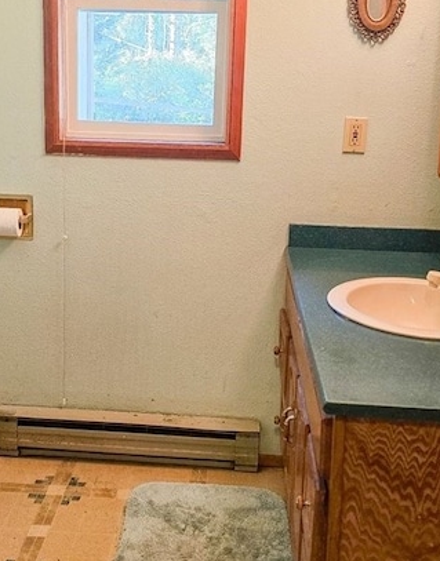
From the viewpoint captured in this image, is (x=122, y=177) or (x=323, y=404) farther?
(x=122, y=177)

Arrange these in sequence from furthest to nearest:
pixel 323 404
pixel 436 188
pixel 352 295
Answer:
pixel 436 188, pixel 352 295, pixel 323 404

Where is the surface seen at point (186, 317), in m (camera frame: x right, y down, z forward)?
(-0.12, 0.13, 2.58)

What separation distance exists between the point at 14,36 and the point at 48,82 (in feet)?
0.64

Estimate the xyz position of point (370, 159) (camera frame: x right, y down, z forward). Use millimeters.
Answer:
(505, -413, 2393)

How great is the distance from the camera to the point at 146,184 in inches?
96.1

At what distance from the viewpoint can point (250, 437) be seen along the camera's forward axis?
2621mm

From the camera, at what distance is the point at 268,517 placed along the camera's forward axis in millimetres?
2398

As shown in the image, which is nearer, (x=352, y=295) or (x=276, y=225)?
(x=352, y=295)

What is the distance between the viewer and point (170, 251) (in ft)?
8.23

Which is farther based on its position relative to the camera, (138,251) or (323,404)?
(138,251)

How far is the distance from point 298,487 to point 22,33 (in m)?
1.67

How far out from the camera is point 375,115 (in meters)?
2.35

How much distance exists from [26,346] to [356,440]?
1.55 metres

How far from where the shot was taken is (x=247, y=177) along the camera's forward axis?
7.96 ft

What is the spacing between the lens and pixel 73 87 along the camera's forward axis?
2.41 m

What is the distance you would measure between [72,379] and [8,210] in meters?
0.68

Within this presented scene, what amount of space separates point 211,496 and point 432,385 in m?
1.23

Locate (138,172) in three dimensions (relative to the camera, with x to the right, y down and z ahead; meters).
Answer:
(-0.29, -0.38, 2.43)

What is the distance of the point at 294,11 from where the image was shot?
7.40 ft

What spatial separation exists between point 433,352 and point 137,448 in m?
1.35

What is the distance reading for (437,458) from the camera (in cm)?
143

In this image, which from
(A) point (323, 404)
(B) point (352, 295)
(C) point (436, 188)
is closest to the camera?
(A) point (323, 404)
